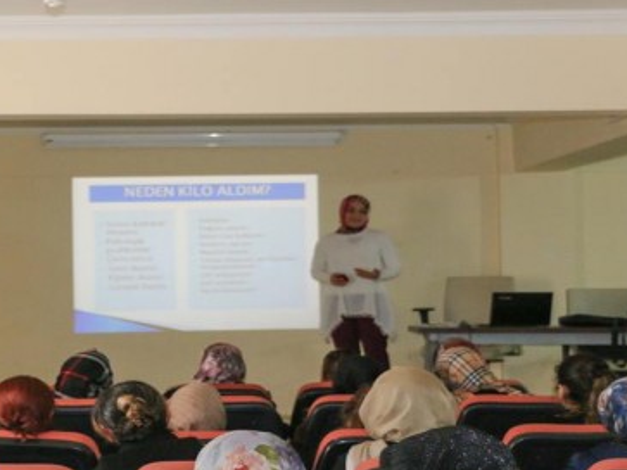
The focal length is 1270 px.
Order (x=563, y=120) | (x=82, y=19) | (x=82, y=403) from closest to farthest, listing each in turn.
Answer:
(x=82, y=403) < (x=82, y=19) < (x=563, y=120)

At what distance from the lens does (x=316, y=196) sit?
9678mm

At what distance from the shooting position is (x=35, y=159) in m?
9.61

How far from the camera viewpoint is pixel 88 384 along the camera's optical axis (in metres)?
5.26

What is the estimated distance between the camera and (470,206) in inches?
392

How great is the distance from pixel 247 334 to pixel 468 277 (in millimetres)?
1757

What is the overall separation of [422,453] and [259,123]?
7.22 m

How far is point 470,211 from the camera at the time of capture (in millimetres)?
9962

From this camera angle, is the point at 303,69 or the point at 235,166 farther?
the point at 235,166

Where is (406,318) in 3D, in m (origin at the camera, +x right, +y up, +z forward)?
(0.72, -0.65, 9.89)

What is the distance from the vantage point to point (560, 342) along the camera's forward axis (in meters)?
8.60

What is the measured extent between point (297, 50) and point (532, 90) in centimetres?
113

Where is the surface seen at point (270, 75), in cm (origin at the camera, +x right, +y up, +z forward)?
(-21, 76, 603)

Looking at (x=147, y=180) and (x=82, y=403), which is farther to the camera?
(x=147, y=180)

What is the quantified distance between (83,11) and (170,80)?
1.69ft

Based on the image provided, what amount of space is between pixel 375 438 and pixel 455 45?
305 centimetres

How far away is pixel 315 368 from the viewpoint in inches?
384

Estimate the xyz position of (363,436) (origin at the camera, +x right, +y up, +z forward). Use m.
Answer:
(0.14, -0.56, 3.53)

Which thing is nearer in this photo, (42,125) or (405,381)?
(405,381)

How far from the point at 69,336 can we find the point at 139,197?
1206 mm

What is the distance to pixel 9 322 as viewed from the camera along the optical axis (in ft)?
31.6

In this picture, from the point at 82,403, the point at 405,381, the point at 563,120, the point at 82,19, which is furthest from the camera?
the point at 563,120

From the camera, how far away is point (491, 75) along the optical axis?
20.0ft
